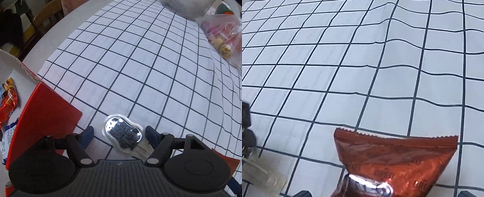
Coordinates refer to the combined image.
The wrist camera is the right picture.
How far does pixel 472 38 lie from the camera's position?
26.6 centimetres

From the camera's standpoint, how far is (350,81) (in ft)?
0.859

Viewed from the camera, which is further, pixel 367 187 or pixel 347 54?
pixel 347 54

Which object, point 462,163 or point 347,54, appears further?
point 347,54

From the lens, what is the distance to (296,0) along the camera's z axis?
422mm

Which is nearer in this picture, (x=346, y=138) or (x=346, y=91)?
(x=346, y=138)

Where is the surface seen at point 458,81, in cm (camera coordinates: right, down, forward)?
(9.4, -1.8, 23.1)

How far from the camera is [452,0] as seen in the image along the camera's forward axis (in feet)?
1.057

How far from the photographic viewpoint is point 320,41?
0.320 metres

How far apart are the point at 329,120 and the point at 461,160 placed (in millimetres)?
128

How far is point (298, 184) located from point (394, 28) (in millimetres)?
211

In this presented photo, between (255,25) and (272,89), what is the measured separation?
0.193 metres

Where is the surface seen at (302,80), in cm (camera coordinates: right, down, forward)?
(-7.0, -2.2, 28.0)

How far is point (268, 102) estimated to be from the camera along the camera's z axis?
0.893 ft

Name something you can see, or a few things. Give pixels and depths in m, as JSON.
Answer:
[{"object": "red Oreo pouch", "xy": [387, 192], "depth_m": 0.126}]

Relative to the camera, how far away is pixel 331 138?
22.3 cm

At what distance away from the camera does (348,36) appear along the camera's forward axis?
1.021ft

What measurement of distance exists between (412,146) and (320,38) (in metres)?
0.237
